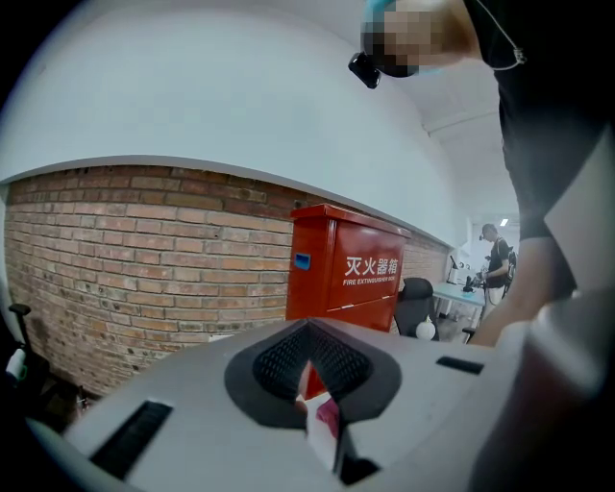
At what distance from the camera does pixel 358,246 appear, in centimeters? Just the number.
32.0

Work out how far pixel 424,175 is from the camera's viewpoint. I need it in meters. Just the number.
1.103

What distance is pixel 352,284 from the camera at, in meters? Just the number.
0.323

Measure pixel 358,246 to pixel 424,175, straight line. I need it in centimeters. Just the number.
150.2

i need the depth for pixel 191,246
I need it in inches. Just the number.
19.1

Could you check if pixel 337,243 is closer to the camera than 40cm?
Yes.

